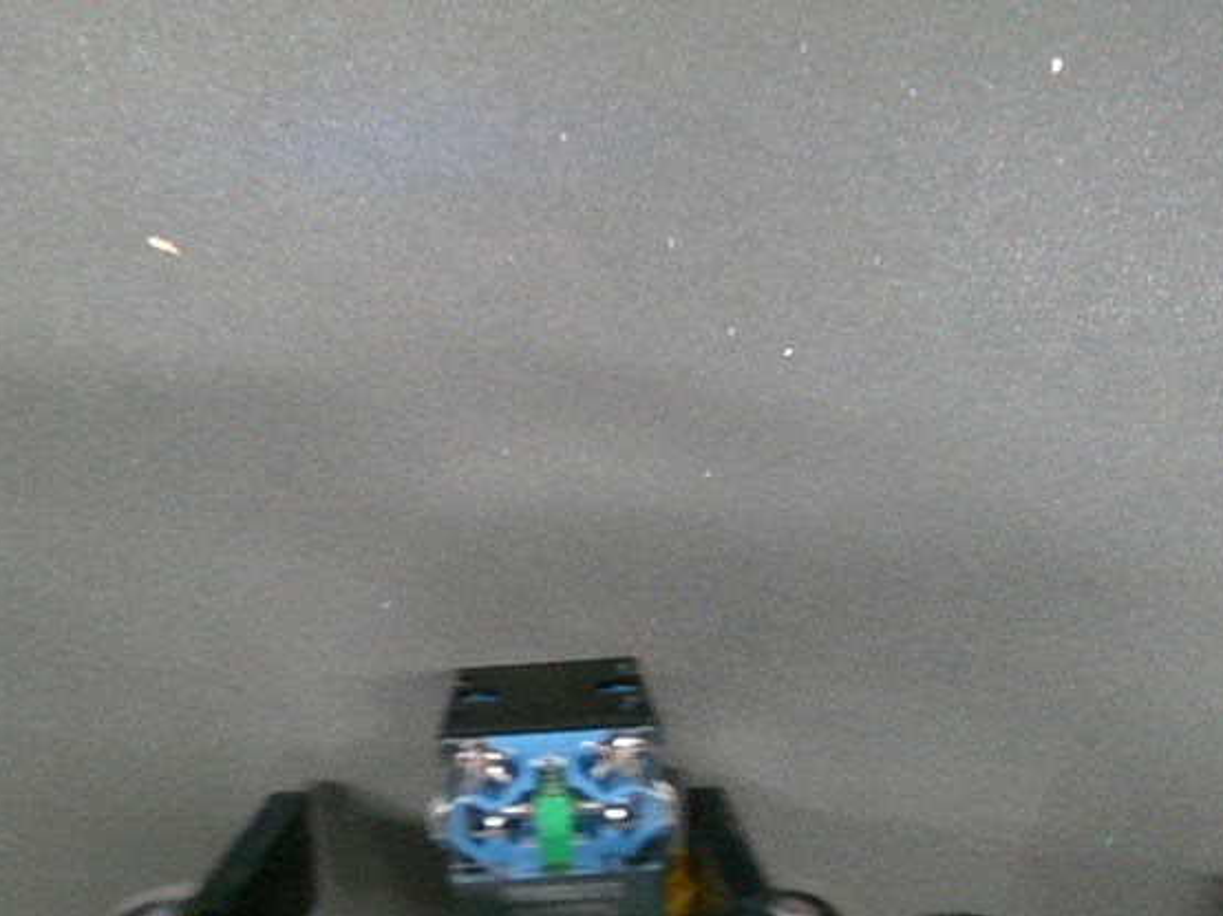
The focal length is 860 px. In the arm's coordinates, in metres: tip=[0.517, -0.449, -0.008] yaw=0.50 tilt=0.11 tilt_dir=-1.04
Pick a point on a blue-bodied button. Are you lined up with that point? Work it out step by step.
Blue-bodied button: at (552, 802)
Where the gripper would land: (500, 862)
Offset right in the picture ≈ 0.010 m
Offset up in the picture ≈ 0.027 m
Picture right, in the arm's axes = (cos(yaw), sin(yaw)) = (cos(0.50), sin(0.50)) = (0.878, 0.479)
Picture up, in the arm's axes = (-sin(yaw), cos(yaw)) = (-0.479, 0.878)
Move = offset right × picture right + offset up × picture up = 0.010 × (0.878, 0.479) + 0.027 × (-0.479, 0.878) = (-0.004, 0.028) m
New position = tip + move = (0.517, -0.449) + (-0.004, 0.028) = (0.513, -0.421) m
Length of the move = √((-0.004)² + 0.028²) = 0.028 m
Lined up (within 0.02 m)? 0.028 ≥ 0.02, so no
